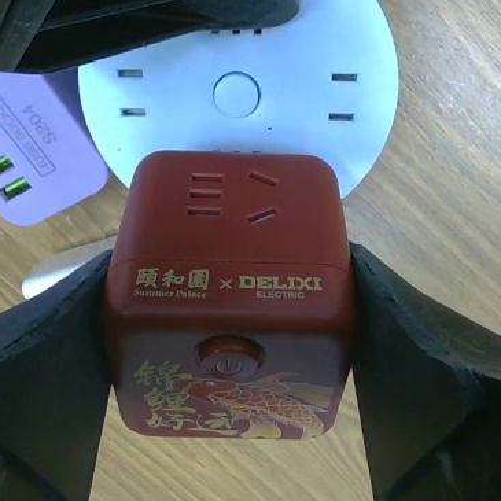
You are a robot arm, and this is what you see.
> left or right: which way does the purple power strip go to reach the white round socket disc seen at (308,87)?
Right
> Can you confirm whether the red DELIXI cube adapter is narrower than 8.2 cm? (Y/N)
Y
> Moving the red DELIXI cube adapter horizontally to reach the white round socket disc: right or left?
Right
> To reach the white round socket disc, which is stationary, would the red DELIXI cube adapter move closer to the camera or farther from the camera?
Farther
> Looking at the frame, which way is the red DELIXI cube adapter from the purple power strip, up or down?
Down
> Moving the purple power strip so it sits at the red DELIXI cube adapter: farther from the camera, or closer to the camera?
Closer
